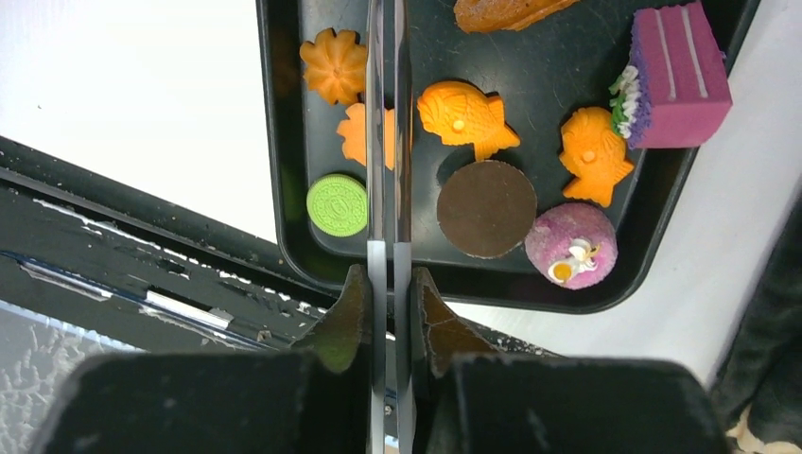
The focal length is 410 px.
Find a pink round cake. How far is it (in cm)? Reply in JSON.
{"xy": [572, 248], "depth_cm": 24.2}
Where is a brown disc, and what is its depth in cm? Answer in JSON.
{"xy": [488, 199], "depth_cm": 23.8}
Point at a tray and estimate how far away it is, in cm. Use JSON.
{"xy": [549, 65], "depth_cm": 23.0}
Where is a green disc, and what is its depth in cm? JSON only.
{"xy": [338, 196], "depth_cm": 27.0}
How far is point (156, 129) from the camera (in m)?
0.269
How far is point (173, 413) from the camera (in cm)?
3.2
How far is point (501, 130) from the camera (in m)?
0.237
